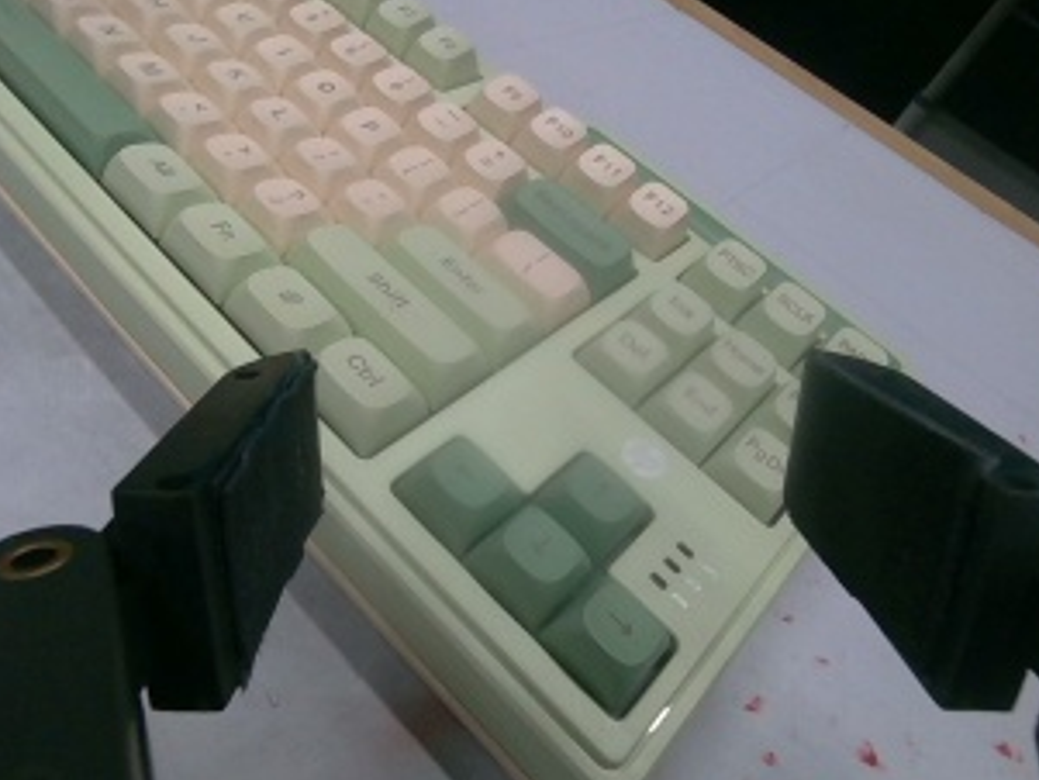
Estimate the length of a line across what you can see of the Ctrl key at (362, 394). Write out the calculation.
True size ~ 2.3 cm
Endpoints: (324, 348), (397, 436)
Apparent size = sqrt((397 - 324)**2 + (436 - 348)**2) = 114 px
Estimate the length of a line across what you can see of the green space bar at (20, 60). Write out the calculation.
True size ~ 1.7 cm
Endpoints: (4, 77), (50, 30)
Apparent size = sqrt((50 - 4)**2 + (77 - 30)**2) = 66 px
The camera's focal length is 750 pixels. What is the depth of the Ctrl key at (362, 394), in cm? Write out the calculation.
Depth = focal length * true size / apparent size = 750 * 2.3 / 114 = 15.1 cm
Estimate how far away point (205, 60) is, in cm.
20.0
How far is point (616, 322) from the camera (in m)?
0.182
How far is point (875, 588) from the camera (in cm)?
8.3
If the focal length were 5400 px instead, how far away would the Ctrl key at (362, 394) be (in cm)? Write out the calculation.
Depth = focal length * true size / apparent size = 5400 * 2.3 / 114 = 108.9 cm
